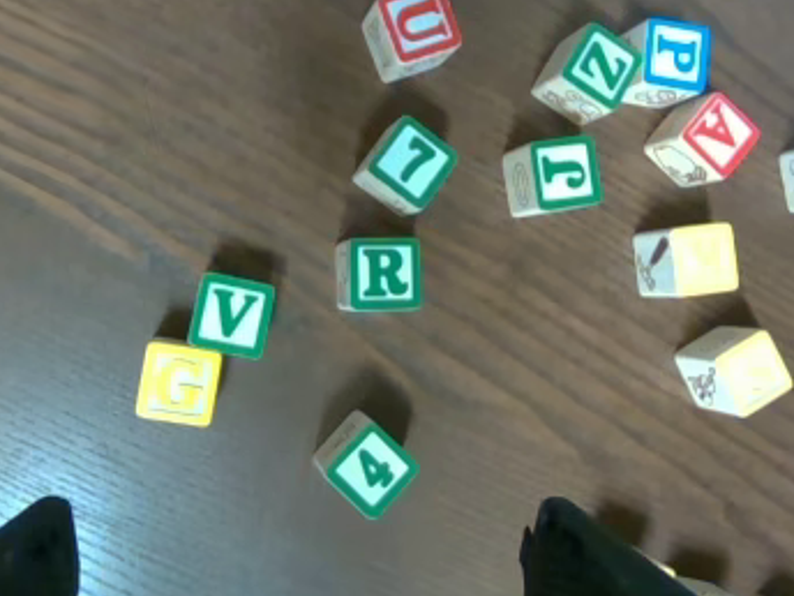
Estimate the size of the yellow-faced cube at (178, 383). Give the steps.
Real span ≈ 3.0 cm
Endpoints: (173, 420), (185, 345)
Span in pixels = √((185 - 173)² + (420 - 345)²) = 76 px
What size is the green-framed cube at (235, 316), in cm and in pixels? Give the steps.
Real span ≈ 3.1 cm
Endpoints: (194, 308), (269, 323)
Span in pixels = √((269 - 194)² + (323 - 308)²) = 76 px
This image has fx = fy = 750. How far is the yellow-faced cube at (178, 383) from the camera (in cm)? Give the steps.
Distance = focal length · real span / span in pixels = 750 · 3.0 / 76 = 29.6 cm
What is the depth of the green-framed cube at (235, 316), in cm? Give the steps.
Distance = focal length · real span / span in pixels = 750 · 3.1 / 76 = 30.6 cm
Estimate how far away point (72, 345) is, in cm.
32.4
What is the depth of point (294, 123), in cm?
33.8
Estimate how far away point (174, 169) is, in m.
0.331
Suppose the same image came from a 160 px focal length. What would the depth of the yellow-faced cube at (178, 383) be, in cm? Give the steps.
Distance = focal length · real span / span in pixels = 160 · 3.0 / 76 = 6.3 cm
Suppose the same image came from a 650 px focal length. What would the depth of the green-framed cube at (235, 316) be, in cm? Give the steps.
Distance = focal length · real span / span in pixels = 650 · 3.1 / 76 = 26.5 cm
